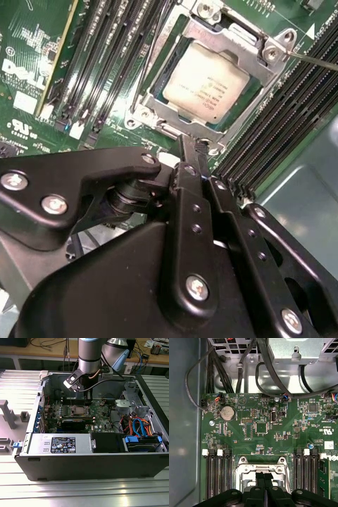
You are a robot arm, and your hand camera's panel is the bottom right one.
The width of the coin battery located at (227, 412) is 0.8 inches.
The camera depth at the coin battery located at (227, 412) is 7.8 inches.
